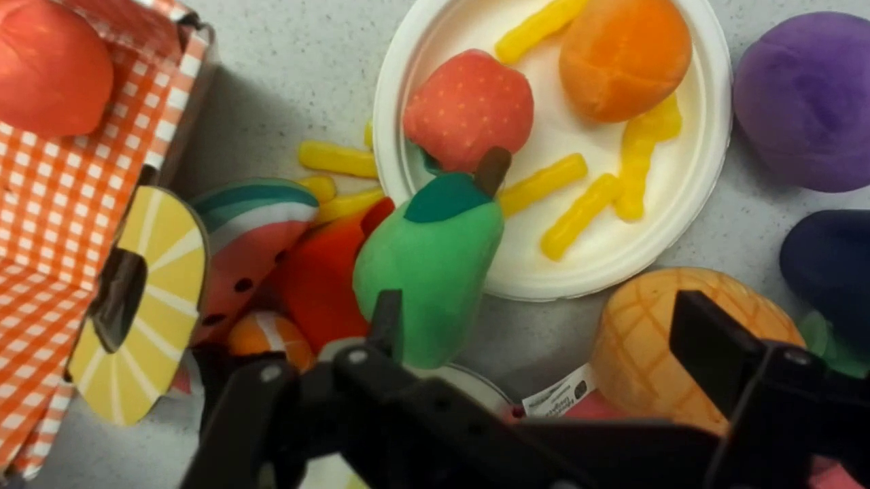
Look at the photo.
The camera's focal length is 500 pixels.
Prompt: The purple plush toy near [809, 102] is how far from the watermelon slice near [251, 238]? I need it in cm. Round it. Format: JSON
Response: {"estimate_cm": 23}

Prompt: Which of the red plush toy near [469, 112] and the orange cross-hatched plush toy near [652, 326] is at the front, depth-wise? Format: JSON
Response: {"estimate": "red plush toy"}

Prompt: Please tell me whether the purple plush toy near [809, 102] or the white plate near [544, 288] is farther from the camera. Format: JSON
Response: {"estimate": "white plate"}

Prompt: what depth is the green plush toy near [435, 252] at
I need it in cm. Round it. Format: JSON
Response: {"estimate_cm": 19}

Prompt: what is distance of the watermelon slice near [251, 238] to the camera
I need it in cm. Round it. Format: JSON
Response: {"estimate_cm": 20}

